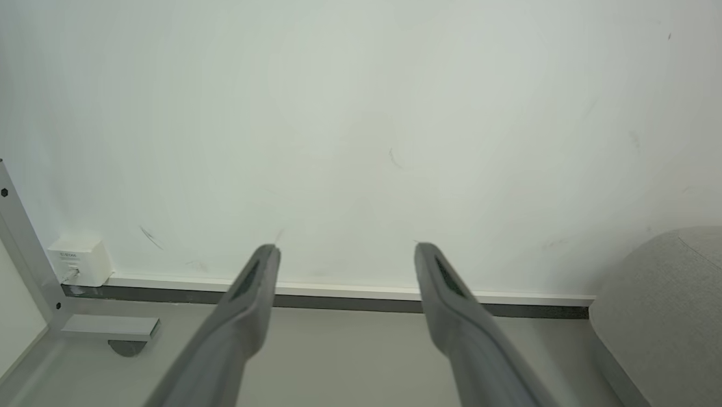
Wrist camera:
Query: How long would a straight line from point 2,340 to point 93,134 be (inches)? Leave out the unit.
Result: 14.1
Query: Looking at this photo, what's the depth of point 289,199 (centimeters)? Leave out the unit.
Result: 62.5
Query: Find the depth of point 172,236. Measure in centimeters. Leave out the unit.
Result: 64.5
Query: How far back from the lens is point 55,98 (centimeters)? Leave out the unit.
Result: 51.5
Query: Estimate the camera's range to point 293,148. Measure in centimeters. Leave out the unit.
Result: 58.2
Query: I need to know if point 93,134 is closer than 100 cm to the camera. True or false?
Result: true
